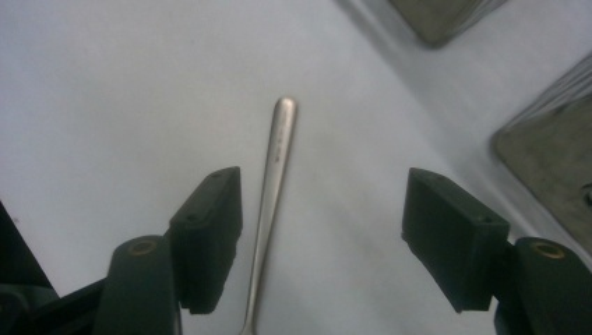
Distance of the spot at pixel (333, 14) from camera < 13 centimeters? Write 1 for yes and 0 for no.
0
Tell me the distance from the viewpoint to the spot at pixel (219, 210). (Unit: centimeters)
about 8 centimeters
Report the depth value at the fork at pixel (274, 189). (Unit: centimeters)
about 17 centimeters
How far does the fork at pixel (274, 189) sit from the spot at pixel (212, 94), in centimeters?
about 7 centimeters
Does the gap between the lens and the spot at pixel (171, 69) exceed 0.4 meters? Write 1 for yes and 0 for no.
0
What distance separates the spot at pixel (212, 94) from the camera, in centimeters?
about 18 centimeters
